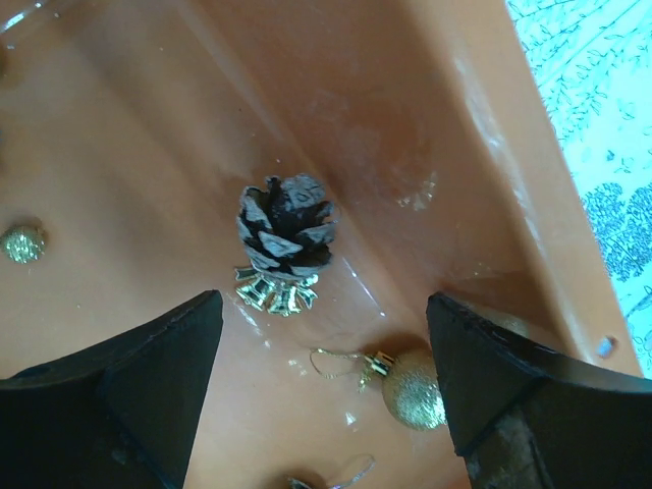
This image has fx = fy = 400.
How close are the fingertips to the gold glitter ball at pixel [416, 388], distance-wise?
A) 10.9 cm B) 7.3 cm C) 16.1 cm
B
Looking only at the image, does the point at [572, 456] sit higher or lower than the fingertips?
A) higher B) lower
B
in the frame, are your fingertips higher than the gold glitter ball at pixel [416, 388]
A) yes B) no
A
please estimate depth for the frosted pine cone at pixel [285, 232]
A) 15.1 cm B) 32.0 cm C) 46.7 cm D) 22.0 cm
A
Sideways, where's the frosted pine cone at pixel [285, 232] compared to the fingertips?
left: 1.4 cm
